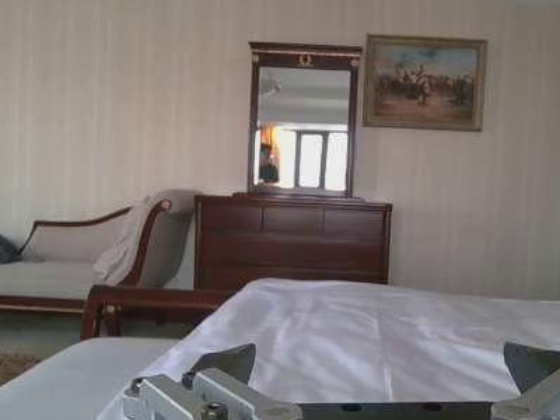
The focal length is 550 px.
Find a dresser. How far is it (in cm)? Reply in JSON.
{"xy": [251, 235], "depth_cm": 325.0}
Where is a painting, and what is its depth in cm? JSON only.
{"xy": [424, 81], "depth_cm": 367.5}
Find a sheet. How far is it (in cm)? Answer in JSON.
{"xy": [335, 340], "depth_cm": 109.3}
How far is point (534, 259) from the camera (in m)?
3.76
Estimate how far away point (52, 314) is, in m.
3.43
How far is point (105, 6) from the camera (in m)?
3.62
